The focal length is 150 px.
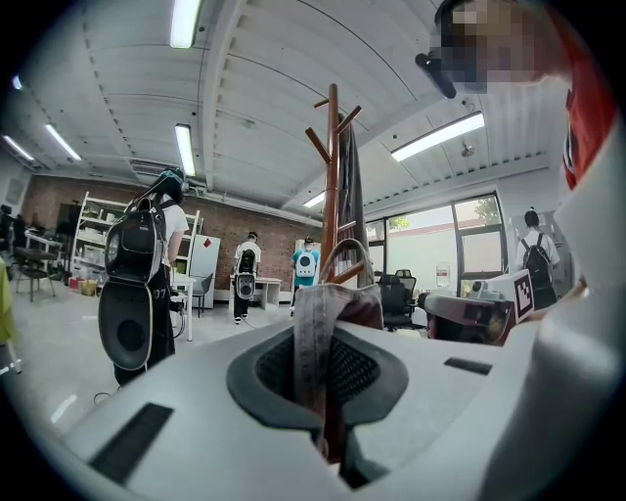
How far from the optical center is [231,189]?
327.7 centimetres

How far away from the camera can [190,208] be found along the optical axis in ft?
9.22

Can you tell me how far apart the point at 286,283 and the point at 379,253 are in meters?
2.70

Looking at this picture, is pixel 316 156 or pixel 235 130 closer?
pixel 235 130

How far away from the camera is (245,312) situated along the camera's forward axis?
237.4cm

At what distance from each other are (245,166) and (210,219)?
1.56 m

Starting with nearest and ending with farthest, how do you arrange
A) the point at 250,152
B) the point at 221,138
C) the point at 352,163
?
the point at 352,163 < the point at 221,138 < the point at 250,152

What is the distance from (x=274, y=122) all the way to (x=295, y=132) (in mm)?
323

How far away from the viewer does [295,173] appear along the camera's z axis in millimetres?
2712

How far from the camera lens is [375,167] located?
7.646 ft

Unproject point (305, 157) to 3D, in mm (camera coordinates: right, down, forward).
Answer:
(-133, -1542, 2237)

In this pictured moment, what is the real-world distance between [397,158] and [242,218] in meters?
3.51

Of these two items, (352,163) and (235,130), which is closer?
(352,163)

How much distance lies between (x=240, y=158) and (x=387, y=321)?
3526 mm

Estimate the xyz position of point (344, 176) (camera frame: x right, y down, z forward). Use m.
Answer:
(0.085, -0.198, 0.374)

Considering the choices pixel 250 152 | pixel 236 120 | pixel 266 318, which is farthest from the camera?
pixel 266 318

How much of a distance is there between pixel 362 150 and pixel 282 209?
111.87 inches

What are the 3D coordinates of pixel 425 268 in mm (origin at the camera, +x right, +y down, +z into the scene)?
(2467, 430, 2779)

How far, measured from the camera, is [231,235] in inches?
131.12

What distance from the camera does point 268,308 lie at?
328.1 centimetres

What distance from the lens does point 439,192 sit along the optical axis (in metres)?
2.35

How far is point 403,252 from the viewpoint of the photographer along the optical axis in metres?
3.28

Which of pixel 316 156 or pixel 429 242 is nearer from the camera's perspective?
pixel 316 156
